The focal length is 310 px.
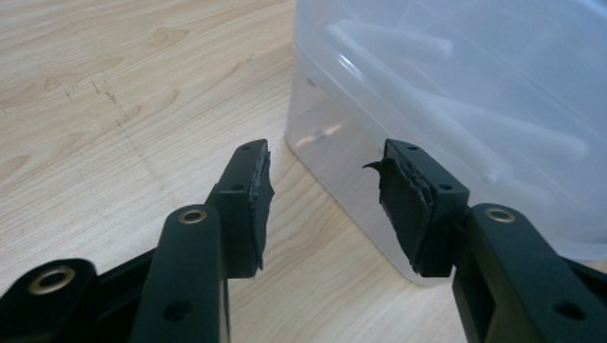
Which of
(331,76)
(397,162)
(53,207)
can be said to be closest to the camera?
(397,162)

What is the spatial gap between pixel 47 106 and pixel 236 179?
0.246m

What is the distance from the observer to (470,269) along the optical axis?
0.239 ft

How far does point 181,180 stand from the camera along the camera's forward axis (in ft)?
0.753

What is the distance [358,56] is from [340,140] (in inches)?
2.17

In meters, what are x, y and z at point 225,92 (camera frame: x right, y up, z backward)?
(-0.069, 0.071, -0.275)

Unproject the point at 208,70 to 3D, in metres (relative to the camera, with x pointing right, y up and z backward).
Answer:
(-0.087, 0.093, -0.284)

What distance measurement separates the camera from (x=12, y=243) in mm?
193

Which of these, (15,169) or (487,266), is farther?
(15,169)

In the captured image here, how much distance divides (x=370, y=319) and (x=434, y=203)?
0.505ft

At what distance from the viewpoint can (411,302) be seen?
21.3 centimetres

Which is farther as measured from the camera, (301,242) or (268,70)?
(268,70)

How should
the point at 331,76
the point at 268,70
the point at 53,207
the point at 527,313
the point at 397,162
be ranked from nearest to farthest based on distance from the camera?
the point at 527,313, the point at 397,162, the point at 331,76, the point at 53,207, the point at 268,70

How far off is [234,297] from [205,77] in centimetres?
18.9

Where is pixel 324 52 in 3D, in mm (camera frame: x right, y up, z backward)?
(11, 65, -169)

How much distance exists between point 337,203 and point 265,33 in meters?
0.196

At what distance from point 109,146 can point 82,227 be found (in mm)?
64

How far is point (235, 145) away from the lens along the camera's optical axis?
0.823 feet

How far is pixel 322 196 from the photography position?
24.1cm

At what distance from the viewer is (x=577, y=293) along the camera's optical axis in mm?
52

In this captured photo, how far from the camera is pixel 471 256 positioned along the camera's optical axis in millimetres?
72

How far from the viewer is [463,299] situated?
2.90 inches

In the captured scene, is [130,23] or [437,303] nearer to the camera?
[437,303]
